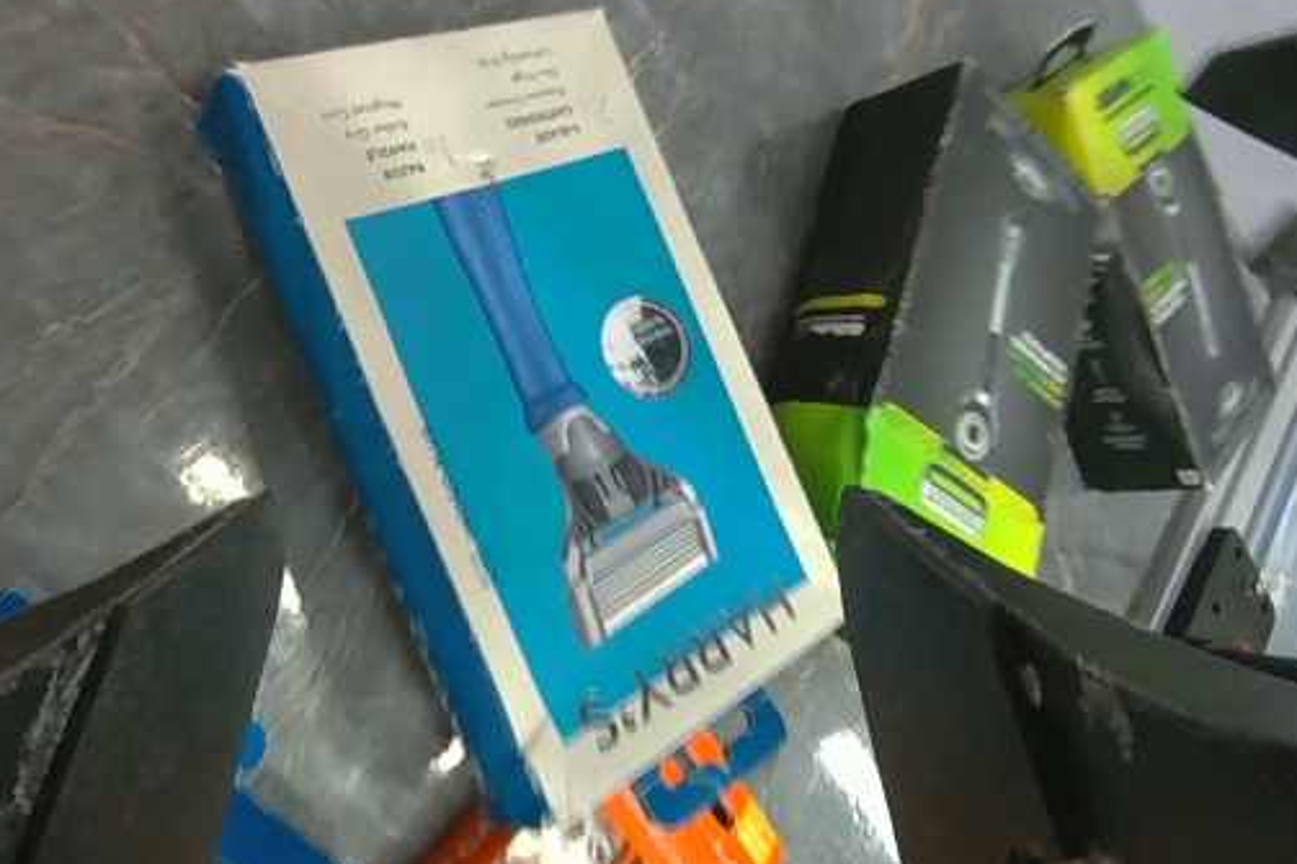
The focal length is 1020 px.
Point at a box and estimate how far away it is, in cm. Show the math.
Position in the image: (607, 550)
Opposite edges: (390, 44), (683, 735)
Span in the image = √((683 − 390)² + (735 − 44)²) = 751 px
True span ≈ 18.6 cm
Depth = focal length × true span ÷ span in the image = 1020 × 18.6 ÷ 751 = 25.3 cm
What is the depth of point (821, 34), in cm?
39.2
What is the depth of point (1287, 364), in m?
0.606
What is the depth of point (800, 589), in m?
0.281
